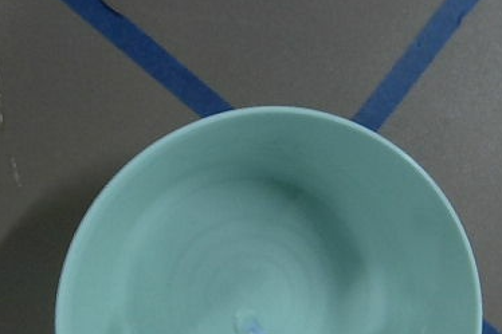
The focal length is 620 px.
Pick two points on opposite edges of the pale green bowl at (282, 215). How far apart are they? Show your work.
Actual size ≈ 11.7 cm
Edge pixels: (61, 284), (474, 263)
Size in pixels = √((474 − 61)² + (284 − 263)²) = 414 px
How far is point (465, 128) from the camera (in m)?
0.223
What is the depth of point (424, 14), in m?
0.221
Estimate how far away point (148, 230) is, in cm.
20.3
